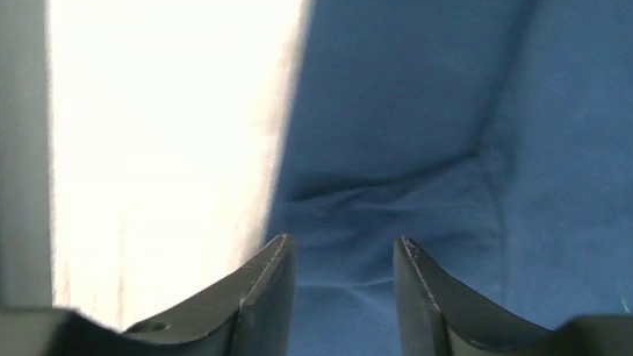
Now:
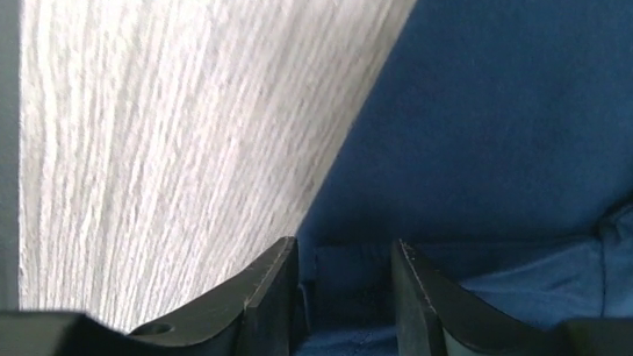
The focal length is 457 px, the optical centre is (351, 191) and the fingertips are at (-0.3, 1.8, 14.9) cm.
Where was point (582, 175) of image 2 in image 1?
[449, 113]
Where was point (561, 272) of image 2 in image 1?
[457, 185]
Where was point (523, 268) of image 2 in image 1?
[431, 190]
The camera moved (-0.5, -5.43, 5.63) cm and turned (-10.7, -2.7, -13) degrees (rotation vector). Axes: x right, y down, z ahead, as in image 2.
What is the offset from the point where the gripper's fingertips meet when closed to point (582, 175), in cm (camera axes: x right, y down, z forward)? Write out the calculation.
In image 1: (449, 113)
Lens distortion: small
Without the rotation = (449, 113) rotated by (10.7, 2.7, 13) degrees = (503, 49)
Shift in y = 49 - 175 = -126 px
Pixels from centre = 49 - 191 = -142 px
Depth = (focal length * move down - pixels from centre * move ahead) / shift = (457 * (-5.43) - (-142) * 5.63) / (-126) = (-2481.51 - (-799.46)) / (-126) = -1682.05 / (-126) = 13.3 cm
Right of the camera = (x - centre x) * depth / focal length = (582 - 351) * 13.3 / 457 = 6.7 cm
Down from the camera = (y - centre y) * depth / focal length = (175 - 191) * 13.3 / 457 = -0.5 cm
Offset = (right, down, depth) - fingertips = (6.7, -0.5, 13.3) - (-0.3, 1.8, 14.9) = (7.0, -2.3, -1.6) cm
Is that point where the fingertips would close? no
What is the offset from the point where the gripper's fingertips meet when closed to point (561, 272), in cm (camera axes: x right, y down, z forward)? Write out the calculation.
In image 1: (457, 185)
Lens distortion: small
Without the rotation = (457, 185) rotated by (10.7, 2.7, 13) degrees = (490, 126)
Shift in y = 126 - 272 = -146 px
Pixels from centre = 126 - 191 = -65 px
Depth = (focal length * move down - pixels from centre * move ahead) / shift = (457 * (-5.43) - (-65) * 5.63) / (-146) = (-2481.51 - (-365.95)) / (-146) = -2115.56 / (-146) = 14.5 cm
Right of the camera = (x - centre x) * depth / focal length = (561 - 351) * 14.5 / 457 = 6.7 cm
Down from the camera = (y - centre y) * depth / focal length = (272 - 191) * 14.5 / 457 = 2.6 cm
Offset = (right, down, depth) - fingertips = (6.7, 2.6, 14.5) - (-0.3, 1.8, 14.9) = (7.0, 0.8, -0.4) cm
Is that point where the fingertips would close? no
